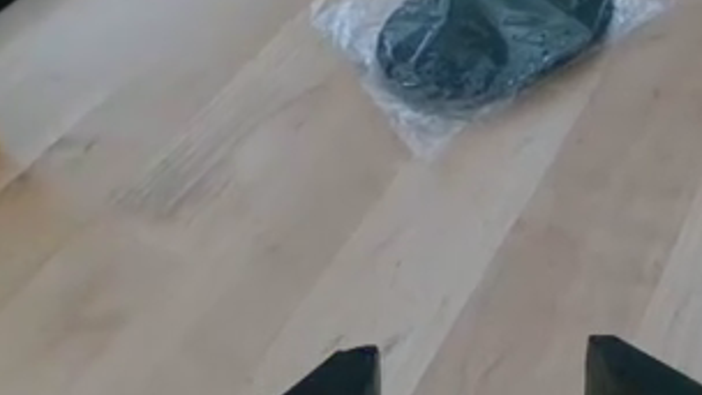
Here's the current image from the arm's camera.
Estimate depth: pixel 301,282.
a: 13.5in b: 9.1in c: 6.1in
b
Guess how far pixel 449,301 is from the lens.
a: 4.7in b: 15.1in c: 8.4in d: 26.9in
c
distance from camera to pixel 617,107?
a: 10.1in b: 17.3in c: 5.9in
a
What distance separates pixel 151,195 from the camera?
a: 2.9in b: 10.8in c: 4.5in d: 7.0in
b
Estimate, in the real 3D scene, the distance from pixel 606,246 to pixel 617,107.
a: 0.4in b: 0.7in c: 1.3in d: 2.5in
d
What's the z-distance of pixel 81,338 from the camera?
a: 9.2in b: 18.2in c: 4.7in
a
